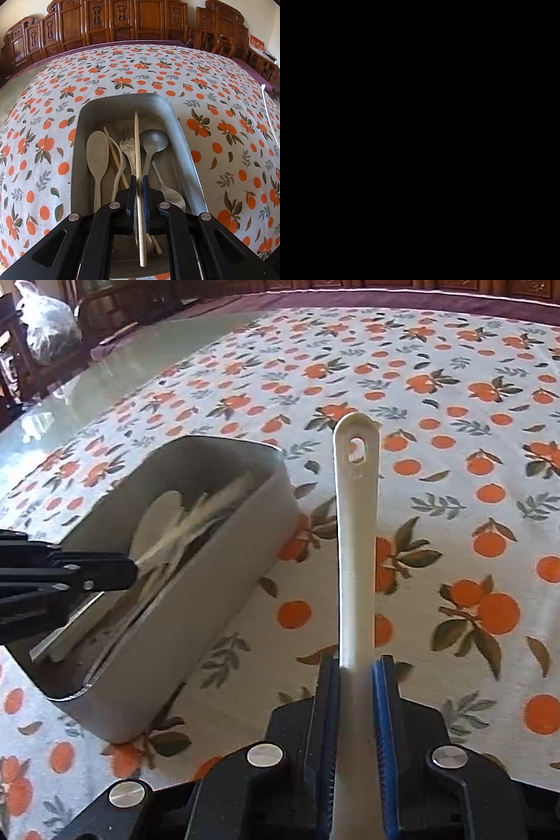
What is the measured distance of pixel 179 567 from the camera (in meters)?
0.298

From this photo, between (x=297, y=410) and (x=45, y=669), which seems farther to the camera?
(x=297, y=410)

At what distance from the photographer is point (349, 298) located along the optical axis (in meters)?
1.141

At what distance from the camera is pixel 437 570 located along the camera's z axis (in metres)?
0.250

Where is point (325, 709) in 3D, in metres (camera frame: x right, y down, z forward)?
(0.009, 0.033, 0.094)

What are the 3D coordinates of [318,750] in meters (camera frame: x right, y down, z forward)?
(0.007, 0.038, 0.082)

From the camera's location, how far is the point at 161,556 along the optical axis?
300mm

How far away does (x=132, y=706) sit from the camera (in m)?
0.216

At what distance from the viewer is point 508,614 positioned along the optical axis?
0.216 meters

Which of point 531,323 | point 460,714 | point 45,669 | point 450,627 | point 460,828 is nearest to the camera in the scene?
point 460,828

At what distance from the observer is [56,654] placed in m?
0.279

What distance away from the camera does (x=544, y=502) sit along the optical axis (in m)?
0.264

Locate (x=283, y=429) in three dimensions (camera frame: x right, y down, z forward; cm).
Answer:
(0.0, -12.5, 41.5)

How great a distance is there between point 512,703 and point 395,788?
14.5 centimetres

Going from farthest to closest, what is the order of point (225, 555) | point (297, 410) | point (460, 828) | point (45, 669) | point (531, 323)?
point (531, 323), point (297, 410), point (45, 669), point (225, 555), point (460, 828)

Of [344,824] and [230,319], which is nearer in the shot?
[344,824]

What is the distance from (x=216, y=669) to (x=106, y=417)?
48.2cm

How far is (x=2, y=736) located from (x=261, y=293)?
168.1 cm

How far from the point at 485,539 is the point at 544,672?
99 millimetres

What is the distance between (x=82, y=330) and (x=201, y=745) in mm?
1881

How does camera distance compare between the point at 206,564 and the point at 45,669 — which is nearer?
the point at 206,564

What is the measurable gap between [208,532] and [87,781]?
180mm

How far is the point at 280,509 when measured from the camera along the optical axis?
280 mm
